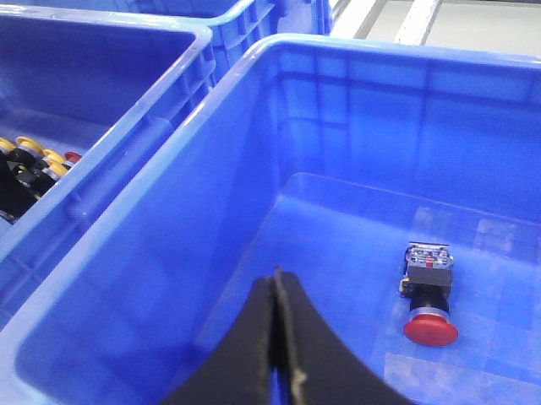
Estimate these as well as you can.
depth to point (330, 201): 411 mm
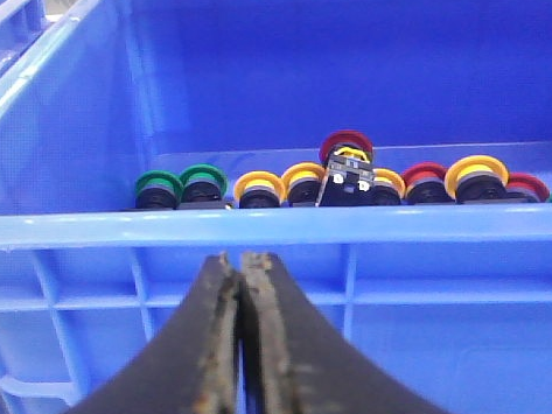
depth to point (187, 218): 172 mm
